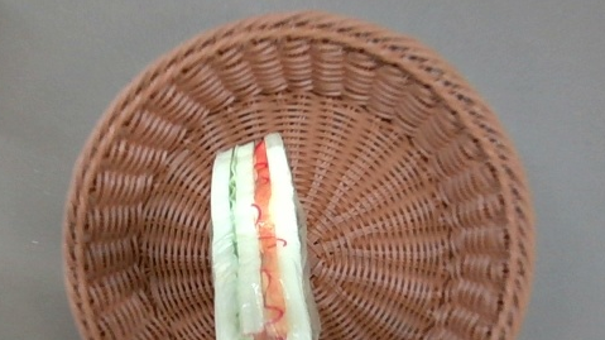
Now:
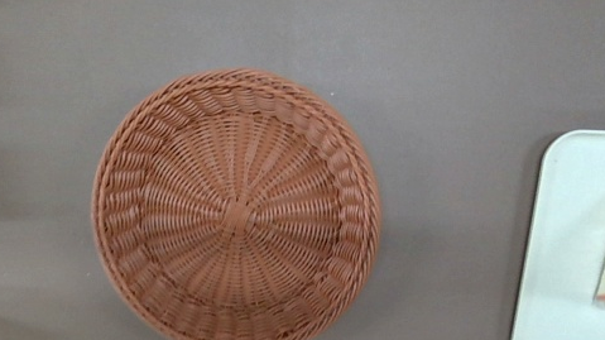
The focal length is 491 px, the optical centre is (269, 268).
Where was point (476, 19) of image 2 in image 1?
out of view
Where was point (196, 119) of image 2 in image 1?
[297, 91]
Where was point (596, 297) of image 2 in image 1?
out of view
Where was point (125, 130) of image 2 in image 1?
[191, 54]
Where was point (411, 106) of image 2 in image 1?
[593, 207]
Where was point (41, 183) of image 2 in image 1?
[23, 82]
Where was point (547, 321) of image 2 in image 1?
out of view
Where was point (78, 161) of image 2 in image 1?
[95, 74]
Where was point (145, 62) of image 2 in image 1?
out of view
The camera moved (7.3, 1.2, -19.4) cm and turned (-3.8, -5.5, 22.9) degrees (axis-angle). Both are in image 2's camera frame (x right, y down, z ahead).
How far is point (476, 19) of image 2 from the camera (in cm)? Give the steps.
Same point in image 1: out of view, so can't triangulate
Depth: about 48.3 cm
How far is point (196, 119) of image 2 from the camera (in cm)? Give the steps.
Same point in image 1: (297, 91)
Lens distortion: small
Without the rotation = (297, 91) rotated by (3.8, 5.5, -22.9) degrees = (265, 47)
Parallax in y = 47 - 119 = -72 px
Pixels from centre = 47 - 268 = -221 px
Depth = (focal length * move down - pixels from centre * move ahead) / parallax = (491 * 1.2 - (-221) * (-19.4)) / (-72) = (589.2 - 4287.4) / (-72) = -3698.2 / (-72) = 51.4 cm
